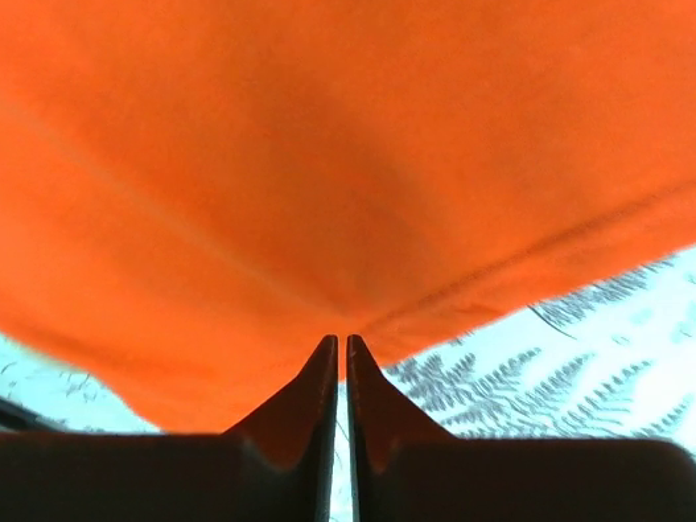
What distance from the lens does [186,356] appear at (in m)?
0.181

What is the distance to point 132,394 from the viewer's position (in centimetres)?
20.1

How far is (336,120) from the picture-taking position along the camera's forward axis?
4.62 inches

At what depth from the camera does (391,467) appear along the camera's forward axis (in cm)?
3.5

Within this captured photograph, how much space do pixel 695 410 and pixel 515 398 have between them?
6.6 centimetres

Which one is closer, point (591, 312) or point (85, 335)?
point (591, 312)

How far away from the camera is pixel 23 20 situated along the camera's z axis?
10.6 cm

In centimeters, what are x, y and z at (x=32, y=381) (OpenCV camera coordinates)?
(-13.2, 5.0, 21.3)

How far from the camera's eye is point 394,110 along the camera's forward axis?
114 mm

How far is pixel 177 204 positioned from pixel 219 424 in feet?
0.352

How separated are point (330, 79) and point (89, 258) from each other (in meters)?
0.092

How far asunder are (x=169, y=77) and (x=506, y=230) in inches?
3.44

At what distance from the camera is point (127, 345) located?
0.179 meters

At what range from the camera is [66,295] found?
0.164 m

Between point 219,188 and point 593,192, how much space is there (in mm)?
91

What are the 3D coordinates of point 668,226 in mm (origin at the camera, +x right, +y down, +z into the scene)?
(79, -8, 127)

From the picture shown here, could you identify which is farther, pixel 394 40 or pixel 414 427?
pixel 394 40

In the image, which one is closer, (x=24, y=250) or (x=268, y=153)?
(x=268, y=153)

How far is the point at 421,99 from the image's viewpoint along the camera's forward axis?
0.370 feet

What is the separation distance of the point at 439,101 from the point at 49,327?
14.9 centimetres

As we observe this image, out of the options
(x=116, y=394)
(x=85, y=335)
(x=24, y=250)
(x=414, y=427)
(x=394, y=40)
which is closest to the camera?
(x=414, y=427)

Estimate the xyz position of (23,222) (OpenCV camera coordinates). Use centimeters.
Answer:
(-9.1, -1.1, 14.4)

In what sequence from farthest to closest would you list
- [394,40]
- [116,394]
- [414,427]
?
[116,394] > [394,40] > [414,427]
